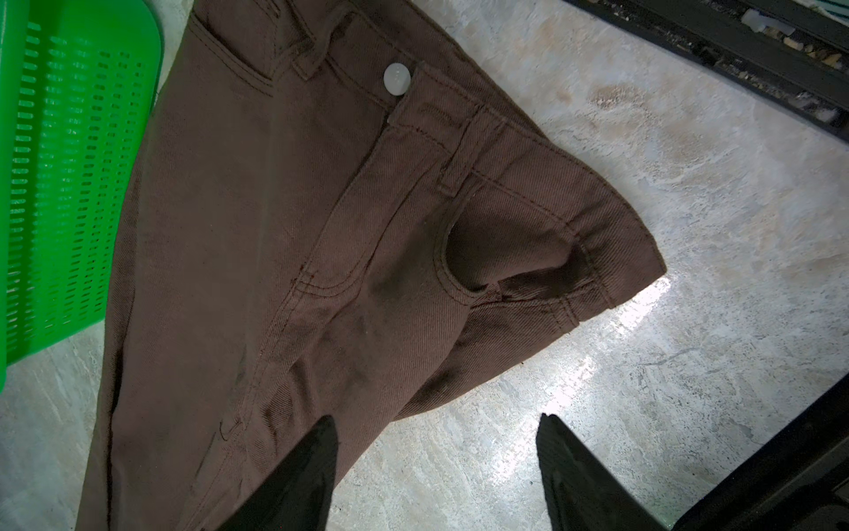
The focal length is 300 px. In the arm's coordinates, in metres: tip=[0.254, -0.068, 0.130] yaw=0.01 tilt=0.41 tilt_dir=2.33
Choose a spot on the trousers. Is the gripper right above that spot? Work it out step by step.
Trousers: at (364, 244)
Going straight down, the gripper lands at: (479, 315)
Gap right in the image ≈ -0.078 m
Gap up in the image ≈ 0.043 m
Image right, in the arm's axes = (cos(yaw), sin(yaw)) = (cos(0.01), sin(0.01)) = (1.000, 0.010)
Image up, in the arm's axes = (-sin(yaw), cos(yaw)) = (-0.010, 1.000)
Move = gap right · image right + gap up · image up = -0.078 · (1.000, 0.010) + 0.043 · (-0.010, 1.000) = (-0.078, 0.042) m
New position = tip + move = (0.254, -0.068) + (-0.078, 0.042) = (0.176, -0.026) m
Distance to move = √((-0.078)² + 0.042²) = 0.089 m
Lined up (within 0.02 m)? 0.089 ≥ 0.02, so no
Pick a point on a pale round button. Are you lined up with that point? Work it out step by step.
Pale round button: at (396, 76)
Going straight down, the gripper lands at: (479, 315)
Gap right in the image ≈ -0.053 m
Gap up in the image ≈ 0.141 m
Image right, in the arm's axes = (cos(yaw), sin(yaw)) = (cos(0.01), sin(0.01)) = (1.000, 0.010)
Image up, in the arm's axes = (-sin(yaw), cos(yaw)) = (-0.010, 1.000)
Move = gap right · image right + gap up · image up = -0.053 · (1.000, 0.010) + 0.141 · (-0.010, 1.000) = (-0.054, 0.140) m
New position = tip + move = (0.254, -0.068) + (-0.054, 0.140) = (0.200, 0.072) m
Distance to move = √((-0.054)² + 0.140²) = 0.150 m
Lined up (within 0.02 m)? 0.150 ≥ 0.02, so no
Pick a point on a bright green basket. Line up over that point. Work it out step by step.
Bright green basket: at (86, 47)
Going straight down, the gripper lands at: (479, 315)
Gap right in the image ≈ -0.258 m
Gap up in the image ≈ 0.164 m
Image right, in the arm's axes = (cos(yaw), sin(yaw)) = (cos(0.01), sin(0.01)) = (1.000, 0.010)
Image up, in the arm's axes = (-sin(yaw), cos(yaw)) = (-0.010, 1.000)
Move = gap right · image right + gap up · image up = -0.258 · (1.000, 0.010) + 0.164 · (-0.010, 1.000) = (-0.260, 0.161) m
New position = tip + move = (0.254, -0.068) + (-0.260, 0.161) = (-0.006, 0.093) m
Distance to move = √((-0.260)² + 0.161²) = 0.306 m
Lined up to begin with (within 0.02 m)? 0.306 ≥ 0.02, so no
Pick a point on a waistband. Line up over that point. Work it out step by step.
Waistband: at (364, 36)
Going straight down, the gripper lands at: (479, 315)
Gap right in the image ≈ -0.074 m
Gap up in the image ≈ 0.164 m
Image right, in the arm's axes = (cos(yaw), sin(yaw)) = (cos(0.01), sin(0.01)) = (1.000, 0.010)
Image up, in the arm's axes = (-sin(yaw), cos(yaw)) = (-0.010, 1.000)
Move = gap right · image right + gap up · image up = -0.074 · (1.000, 0.010) + 0.164 · (-0.010, 1.000) = (-0.076, 0.163) m
New position = tip + move = (0.254, -0.068) + (-0.076, 0.163) = (0.178, 0.095) m
Distance to move = √((-0.076)² + 0.163²) = 0.180 m
Lined up to begin with (within 0.02 m)? 0.180 ≥ 0.02, so no
